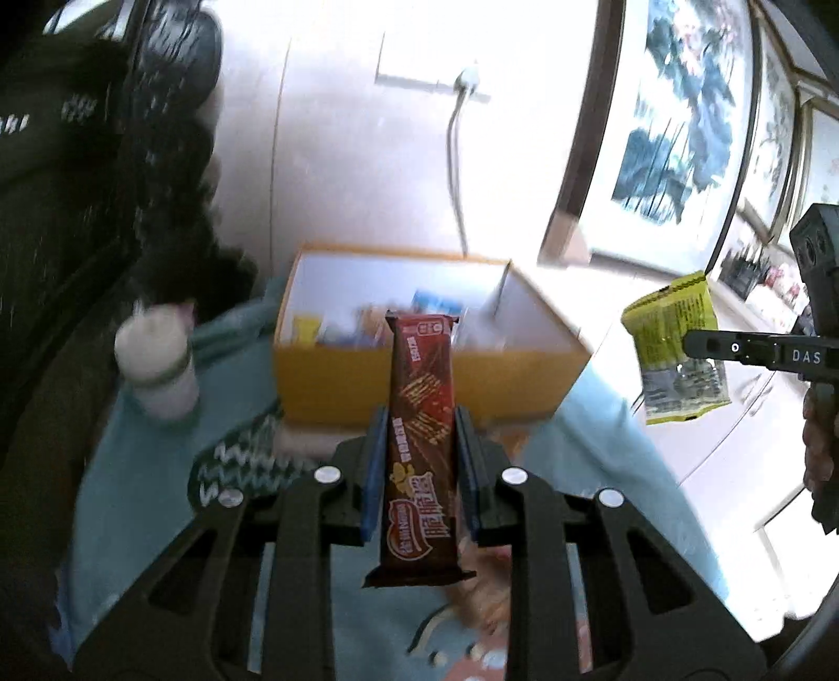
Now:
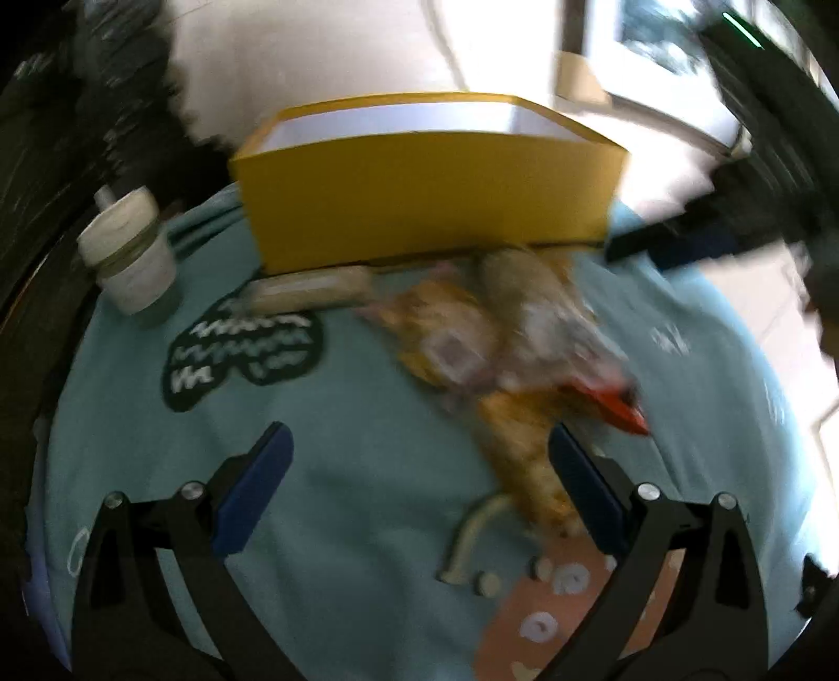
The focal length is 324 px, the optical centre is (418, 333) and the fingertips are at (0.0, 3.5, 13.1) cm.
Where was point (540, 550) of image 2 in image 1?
[474, 642]
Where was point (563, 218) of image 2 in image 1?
[526, 401]
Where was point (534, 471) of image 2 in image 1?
[474, 596]
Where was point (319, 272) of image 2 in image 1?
[328, 431]
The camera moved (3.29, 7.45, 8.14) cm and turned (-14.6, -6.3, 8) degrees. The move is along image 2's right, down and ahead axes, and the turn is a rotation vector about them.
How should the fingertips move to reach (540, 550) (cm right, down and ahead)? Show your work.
Same point in image 1: (474, 642)
Lens distortion: too large to triangulate
Estimated depth ≈ 13.0 cm
Right of the camera ≈ 6.3 cm
Down from the camera ≈ 11.2 cm
Offset = (right, down, depth) - fingertips = (6.3, 11.2, 13.0) - (0.0, 3.5, 13.1) = (6.3, 7.7, -0.1) cm
Between the fingers? no
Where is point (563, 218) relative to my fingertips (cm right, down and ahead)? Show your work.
Same point in image 1: (526, 401)
Lens distortion: too large to triangulate
Estimated depth ≈ 26.0 cm
Right of the camera ≈ 13.3 cm
Down from the camera ≈ -10.6 cm
Offset = (right, down, depth) - fingertips = (13.3, -10.6, 26.0) - (0.0, 3.5, 13.1) = (13.3, -14.1, 12.9) cm
Between the fingers? no
